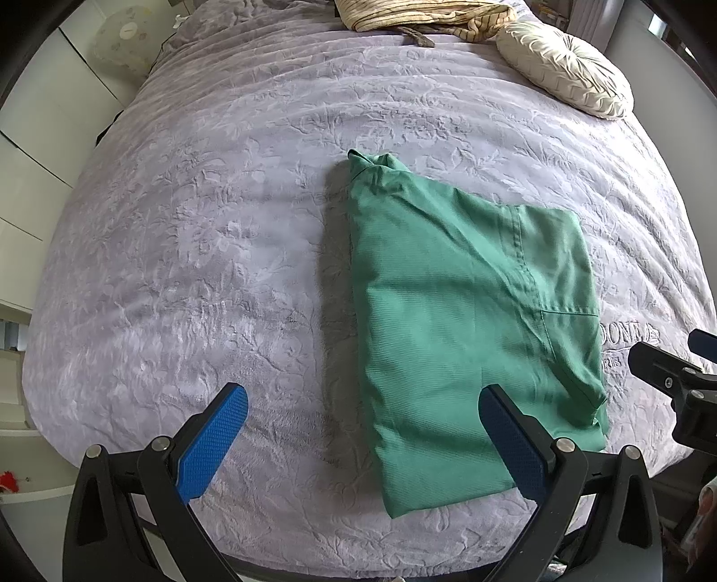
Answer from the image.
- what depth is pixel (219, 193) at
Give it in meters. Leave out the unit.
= 0.330
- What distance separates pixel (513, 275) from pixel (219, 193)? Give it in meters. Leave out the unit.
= 0.376
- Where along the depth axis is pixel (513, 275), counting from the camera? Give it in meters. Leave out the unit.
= 0.224
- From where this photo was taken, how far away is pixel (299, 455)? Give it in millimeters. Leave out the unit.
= 234
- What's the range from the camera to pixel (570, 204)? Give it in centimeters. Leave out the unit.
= 28.1
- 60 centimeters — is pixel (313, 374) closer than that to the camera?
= Yes.
